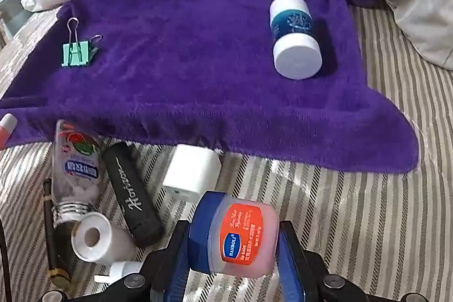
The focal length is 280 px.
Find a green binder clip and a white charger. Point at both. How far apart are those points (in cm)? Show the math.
Green binder clip: at (76, 52), depth: about 25.1 cm
White charger: at (191, 173), depth: about 15.8 cm
Gap in the image plane: about 19.1 cm
Depth gap = 25.1 - 15.8 = 9.3 cm
Distance = sqrt(gap in the image plane^2 + depth gap^2) = sqrt(19.1^2 + 9.3^2) = 21.2 cm
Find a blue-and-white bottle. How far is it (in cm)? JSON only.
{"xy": [294, 40], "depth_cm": 18.1}
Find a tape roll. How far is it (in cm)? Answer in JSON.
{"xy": [96, 237], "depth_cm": 14.2}
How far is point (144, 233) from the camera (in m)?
0.16
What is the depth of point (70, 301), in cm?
6.6
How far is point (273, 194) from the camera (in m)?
0.17
